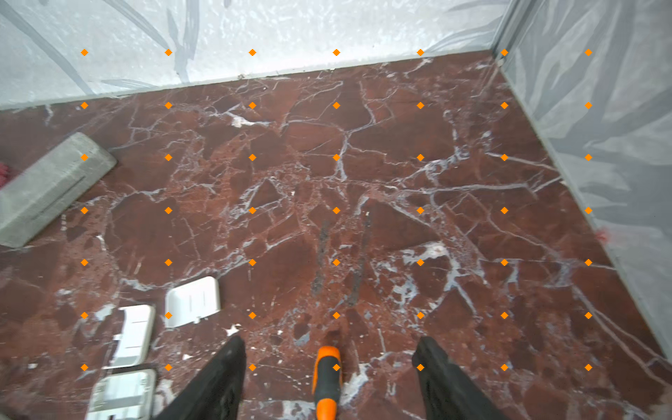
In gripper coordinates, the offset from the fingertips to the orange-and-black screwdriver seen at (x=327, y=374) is 2 millimeters to the right, 125 millimeters down and 64 millimeters forward.
